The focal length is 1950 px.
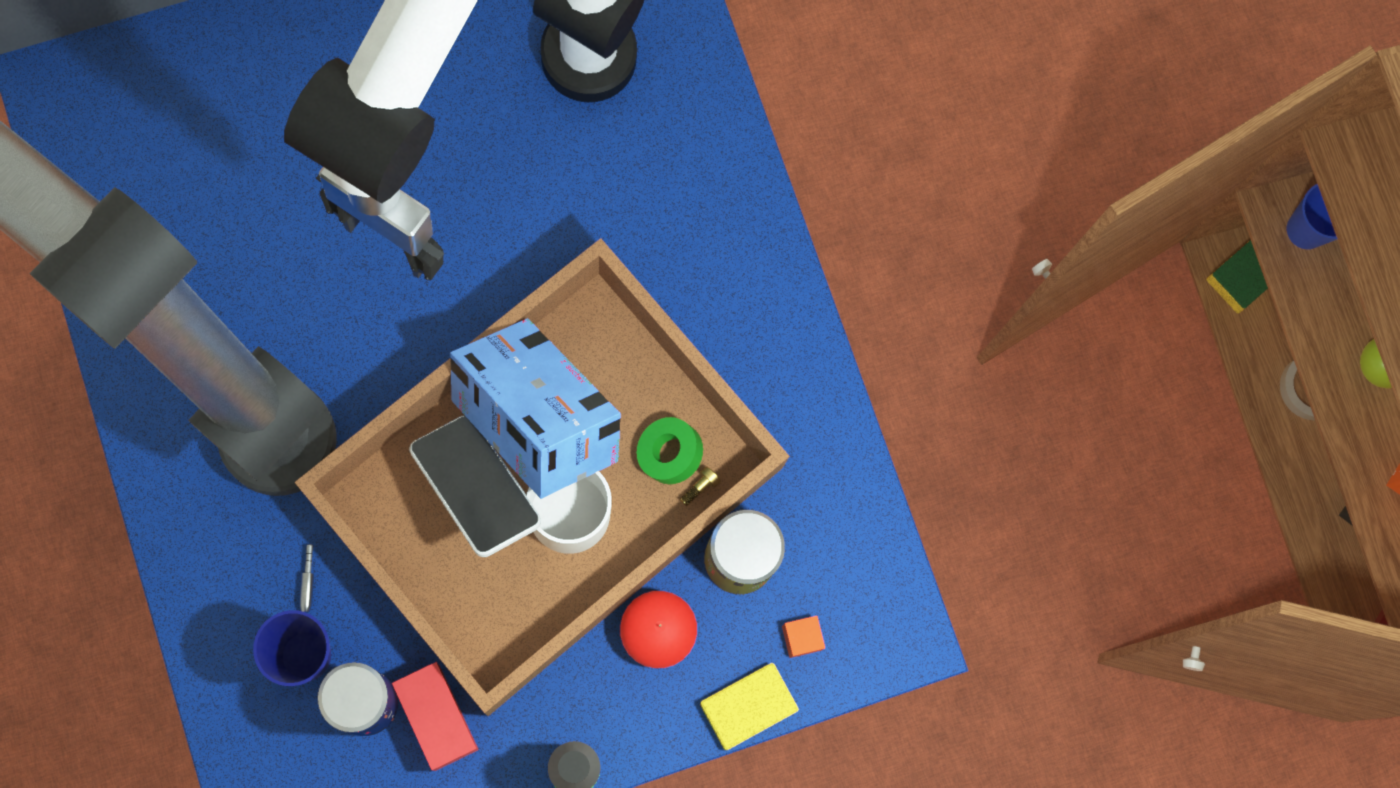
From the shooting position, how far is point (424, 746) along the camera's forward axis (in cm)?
194.0

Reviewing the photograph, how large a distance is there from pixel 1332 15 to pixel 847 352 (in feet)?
4.664

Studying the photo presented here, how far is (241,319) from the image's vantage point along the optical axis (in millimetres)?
2068

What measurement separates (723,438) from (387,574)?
1.252ft

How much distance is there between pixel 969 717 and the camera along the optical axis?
283.7 centimetres

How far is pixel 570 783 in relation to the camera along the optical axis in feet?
6.116

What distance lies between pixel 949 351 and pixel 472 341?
112.6cm

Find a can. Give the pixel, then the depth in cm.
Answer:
(357, 699), 187.4 cm

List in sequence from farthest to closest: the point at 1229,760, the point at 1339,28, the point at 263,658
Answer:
the point at 1339,28
the point at 1229,760
the point at 263,658

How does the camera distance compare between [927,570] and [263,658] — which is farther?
[927,570]

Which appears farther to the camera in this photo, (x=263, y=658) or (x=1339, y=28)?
(x=1339, y=28)

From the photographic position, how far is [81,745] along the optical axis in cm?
275.5

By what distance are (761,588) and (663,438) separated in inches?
7.37

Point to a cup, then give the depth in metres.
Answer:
(292, 648), 1.997 metres

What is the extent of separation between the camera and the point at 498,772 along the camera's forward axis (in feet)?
6.520

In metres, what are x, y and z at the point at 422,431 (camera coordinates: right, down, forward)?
(-0.291, 0.039, 2.052)

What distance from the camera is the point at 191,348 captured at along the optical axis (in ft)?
5.575

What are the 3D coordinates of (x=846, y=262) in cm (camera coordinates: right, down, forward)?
(22.2, -20.0, 296.8)

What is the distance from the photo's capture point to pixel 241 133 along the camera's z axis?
2.110 m
